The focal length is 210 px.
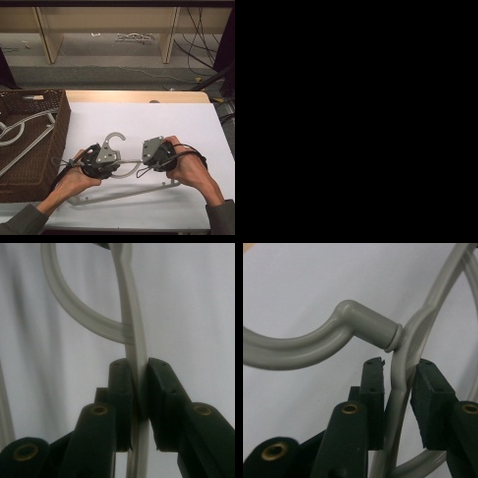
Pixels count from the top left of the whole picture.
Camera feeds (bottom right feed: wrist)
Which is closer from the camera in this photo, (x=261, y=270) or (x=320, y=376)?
(x=320, y=376)

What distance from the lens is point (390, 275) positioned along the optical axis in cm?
25.5

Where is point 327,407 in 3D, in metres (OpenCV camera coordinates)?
(-0.029, 0.043, 0.195)

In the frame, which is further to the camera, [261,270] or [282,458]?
[261,270]

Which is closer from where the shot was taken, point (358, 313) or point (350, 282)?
point (358, 313)

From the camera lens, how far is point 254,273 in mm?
320

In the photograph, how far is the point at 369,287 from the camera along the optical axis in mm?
253

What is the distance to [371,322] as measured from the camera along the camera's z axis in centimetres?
8.0

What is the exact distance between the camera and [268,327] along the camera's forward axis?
261 millimetres

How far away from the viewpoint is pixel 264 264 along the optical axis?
32.6 cm

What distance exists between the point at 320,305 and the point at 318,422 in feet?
0.46

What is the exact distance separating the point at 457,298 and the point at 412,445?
15.5 centimetres

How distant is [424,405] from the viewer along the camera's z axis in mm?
78

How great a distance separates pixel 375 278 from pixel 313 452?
0.766 ft

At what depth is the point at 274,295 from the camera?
0.29 m

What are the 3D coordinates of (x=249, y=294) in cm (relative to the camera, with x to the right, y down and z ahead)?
(-14.9, -8.9, 30.0)

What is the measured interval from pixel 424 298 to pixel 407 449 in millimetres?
155

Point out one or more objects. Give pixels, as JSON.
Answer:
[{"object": "hook", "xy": [270, 348]}]
